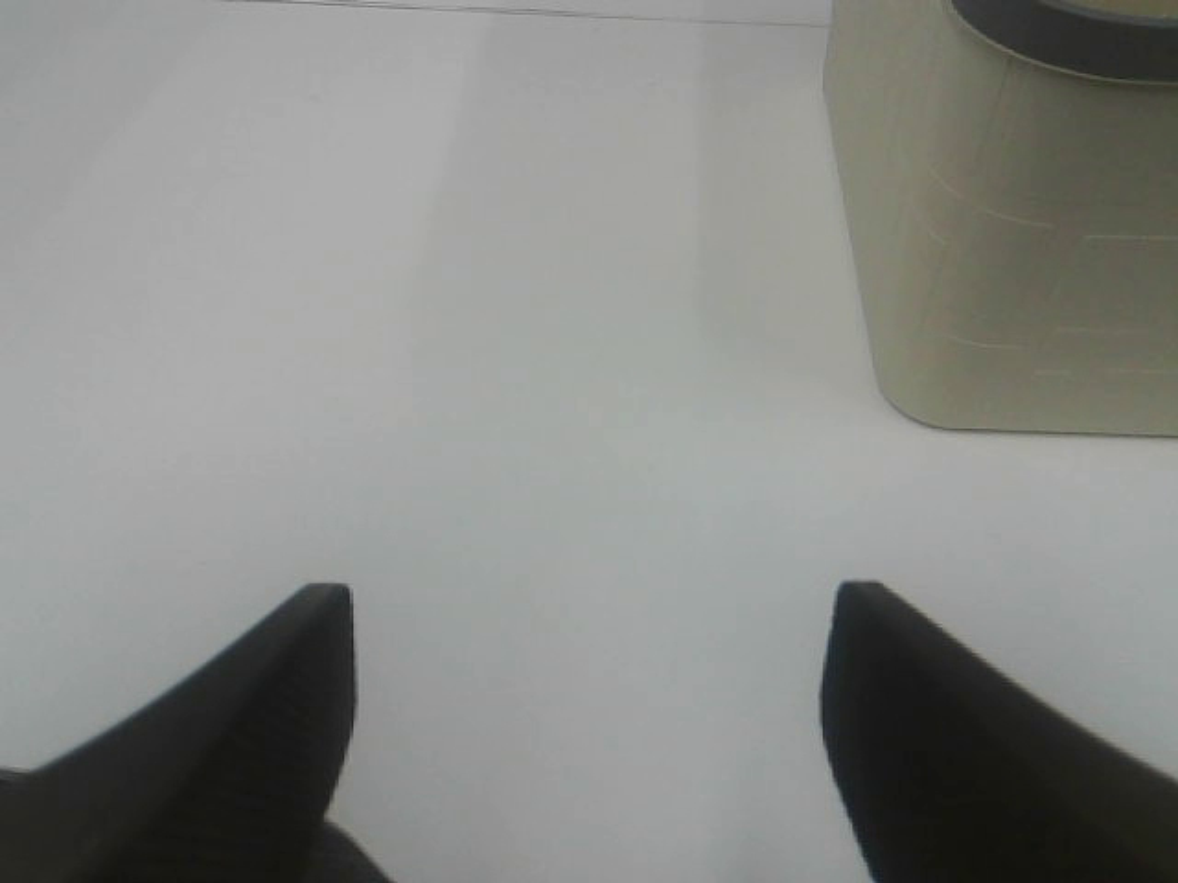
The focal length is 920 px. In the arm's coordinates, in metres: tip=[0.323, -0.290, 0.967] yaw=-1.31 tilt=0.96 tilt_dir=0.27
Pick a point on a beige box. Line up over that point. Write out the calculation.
Beige box: pixel (1011, 241)
Spot straight below the gripper: below the image
Gap right in the image ≈ 0.156 m
Gap up in the image ≈ 0.195 m
Image right, in the arm's axes = (cos(yaw), sin(yaw)) = (cos(-1.31), sin(-1.31)) = (0.258, -0.966)
Image up, in the arm's axes = (-sin(yaw), cos(yaw)) = (0.966, 0.258)
Move = gap right * image right + gap up * image up = 0.156 * (0.258, -0.966) + 0.195 * (0.966, 0.258) = (0.229, -0.100) m
Target = tip + move = (0.323, -0.290) + (0.229, -0.100) = (0.552, -0.390) m
Distance to move = sqrt(0.229^2 + (-0.100)^2) = 0.250 m
Already lined up (within 0.02 m)? 0.250 >= 0.02, so no
